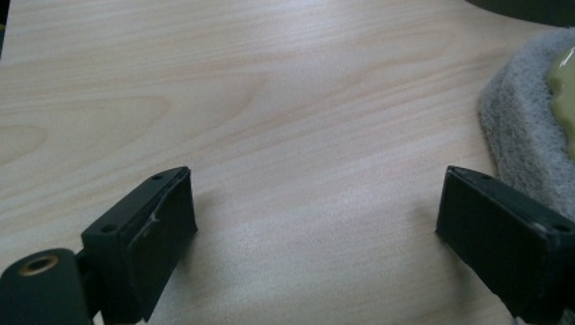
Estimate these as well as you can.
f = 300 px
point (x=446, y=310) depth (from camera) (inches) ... 4
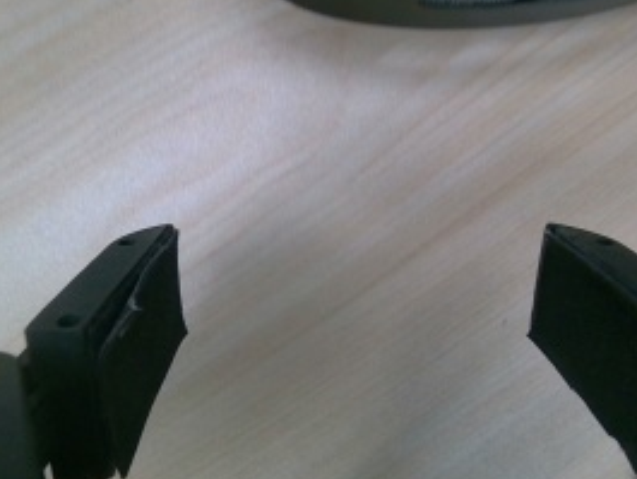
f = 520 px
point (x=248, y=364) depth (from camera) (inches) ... 6
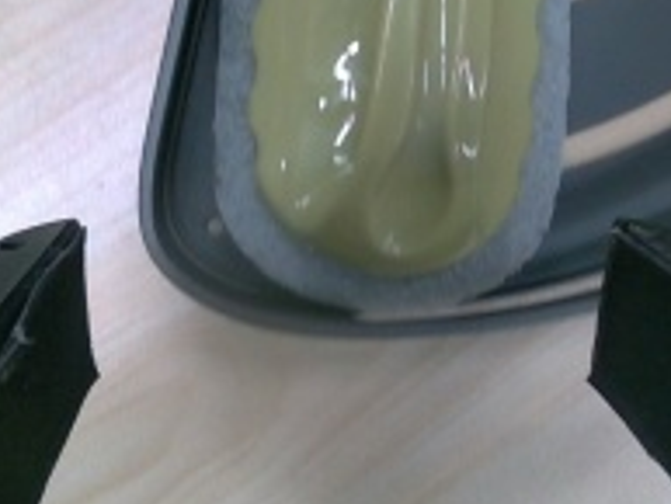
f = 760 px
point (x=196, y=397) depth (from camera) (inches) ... 8
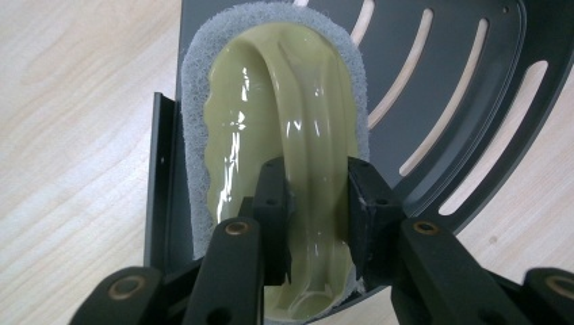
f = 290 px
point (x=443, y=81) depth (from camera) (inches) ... 8
